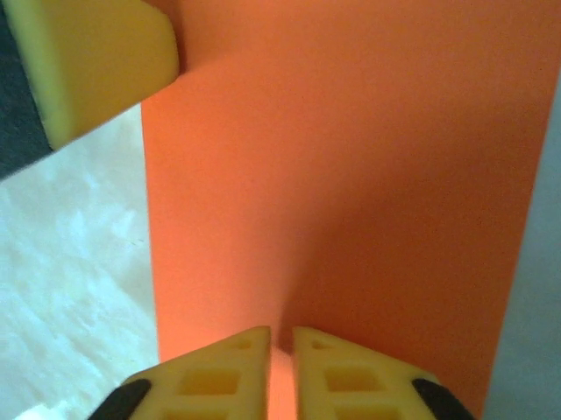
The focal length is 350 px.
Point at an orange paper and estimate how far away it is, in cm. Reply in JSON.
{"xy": [344, 148], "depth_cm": 7.5}
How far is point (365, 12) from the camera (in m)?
0.07
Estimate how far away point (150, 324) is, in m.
0.13
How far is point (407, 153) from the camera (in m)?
0.07
